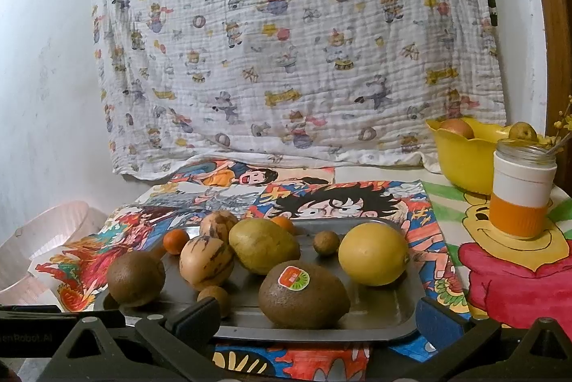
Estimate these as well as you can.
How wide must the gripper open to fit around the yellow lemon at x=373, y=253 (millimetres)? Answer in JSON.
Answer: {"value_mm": 61}
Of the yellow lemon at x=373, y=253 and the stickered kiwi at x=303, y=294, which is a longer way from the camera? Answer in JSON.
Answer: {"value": "yellow lemon"}
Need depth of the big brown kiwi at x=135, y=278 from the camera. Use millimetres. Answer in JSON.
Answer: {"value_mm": 233}
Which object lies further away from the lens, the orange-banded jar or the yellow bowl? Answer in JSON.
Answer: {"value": "yellow bowl"}
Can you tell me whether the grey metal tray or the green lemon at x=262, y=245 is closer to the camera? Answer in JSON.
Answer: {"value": "grey metal tray"}
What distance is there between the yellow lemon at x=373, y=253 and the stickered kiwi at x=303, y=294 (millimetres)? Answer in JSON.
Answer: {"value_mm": 72}
